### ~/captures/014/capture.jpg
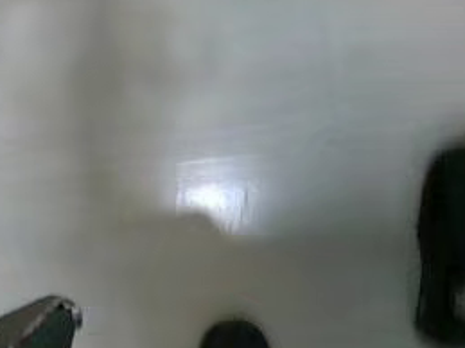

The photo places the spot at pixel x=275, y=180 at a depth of 61 centimeters.
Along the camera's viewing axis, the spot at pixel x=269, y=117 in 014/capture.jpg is 60 centimeters out.
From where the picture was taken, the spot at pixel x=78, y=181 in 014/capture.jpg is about 59 centimeters away.
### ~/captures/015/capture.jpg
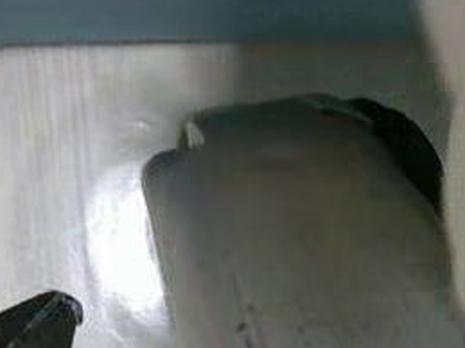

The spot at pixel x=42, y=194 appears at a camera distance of 52 centimeters.
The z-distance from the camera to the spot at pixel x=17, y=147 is 52 centimeters.
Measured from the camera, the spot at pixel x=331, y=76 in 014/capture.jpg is 61 centimeters away.
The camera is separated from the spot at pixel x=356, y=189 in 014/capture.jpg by 61 centimeters.
